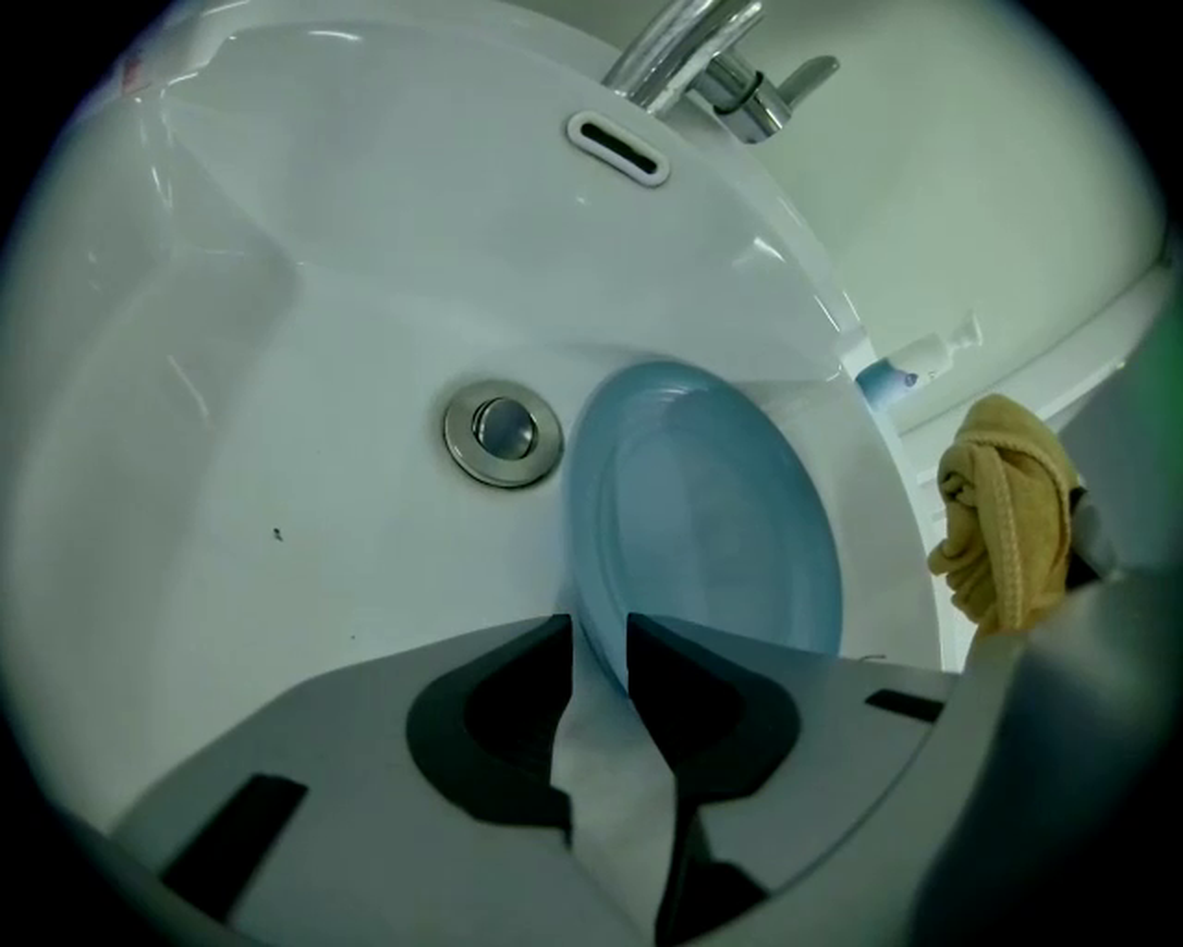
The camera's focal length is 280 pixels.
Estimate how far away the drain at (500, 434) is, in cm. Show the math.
Actual size: about 6.0 cm
Edge pixels: (444, 434), (561, 434)
Size in the image = 561 - 444 = 117 px
Depth = focal length * actual size / size in the image = 280 * 6.0 / 117 = 14.4 cm
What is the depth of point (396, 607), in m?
0.087
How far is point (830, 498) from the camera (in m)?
0.220
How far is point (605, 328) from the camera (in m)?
0.163
